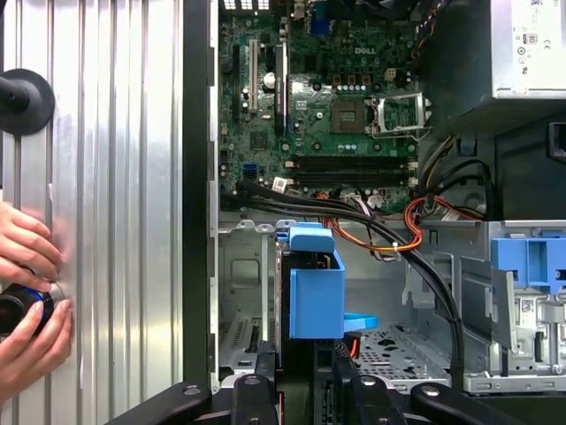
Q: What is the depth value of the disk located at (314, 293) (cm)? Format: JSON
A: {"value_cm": 12.6}
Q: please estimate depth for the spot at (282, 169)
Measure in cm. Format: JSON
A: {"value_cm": 42.6}
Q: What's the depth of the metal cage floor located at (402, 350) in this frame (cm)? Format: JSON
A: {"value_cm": 37.2}
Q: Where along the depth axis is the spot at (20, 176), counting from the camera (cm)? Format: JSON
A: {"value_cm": 43.9}
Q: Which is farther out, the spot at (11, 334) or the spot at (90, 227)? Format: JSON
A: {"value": "spot at (90, 227)"}
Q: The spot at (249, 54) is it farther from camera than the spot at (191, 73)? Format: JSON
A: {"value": true}
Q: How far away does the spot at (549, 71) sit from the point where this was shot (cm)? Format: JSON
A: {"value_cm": 29.5}
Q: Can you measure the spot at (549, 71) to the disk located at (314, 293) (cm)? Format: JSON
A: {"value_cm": 31.3}
